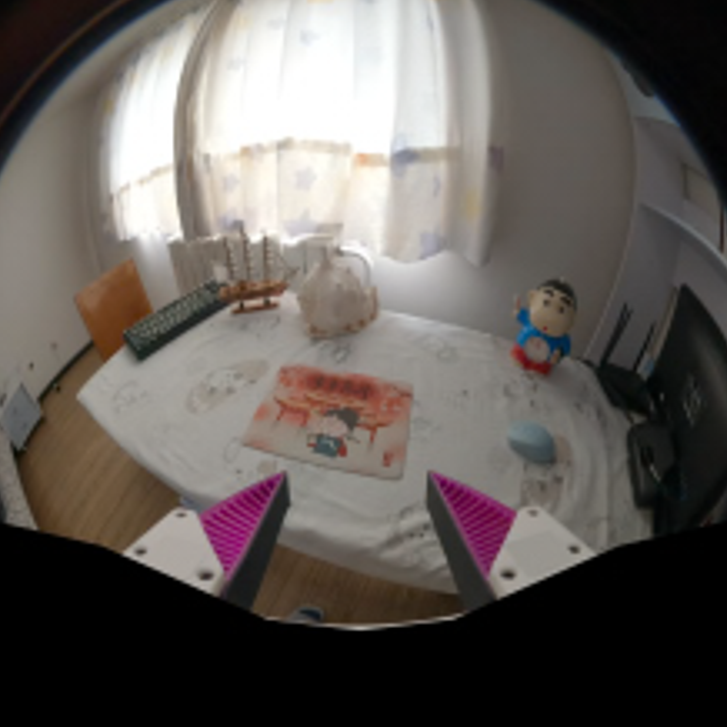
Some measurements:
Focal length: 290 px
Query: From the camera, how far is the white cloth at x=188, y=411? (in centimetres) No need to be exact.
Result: 47
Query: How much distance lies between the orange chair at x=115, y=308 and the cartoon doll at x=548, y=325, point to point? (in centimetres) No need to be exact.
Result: 143
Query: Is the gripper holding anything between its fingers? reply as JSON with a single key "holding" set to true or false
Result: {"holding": false}
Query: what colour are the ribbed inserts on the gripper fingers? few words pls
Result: Bright magenta pink
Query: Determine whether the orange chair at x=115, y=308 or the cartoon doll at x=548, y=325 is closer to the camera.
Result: cartoon doll
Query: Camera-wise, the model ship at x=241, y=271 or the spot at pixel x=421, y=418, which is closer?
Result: spot at pixel x=421, y=418
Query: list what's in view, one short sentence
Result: A keyboard, a model sailing ship, a whitish jug-like object, a cartoon figure, a printed mat, a light blue rounded object and a black monitor are on or around a cloth-covered table by a curtained window.
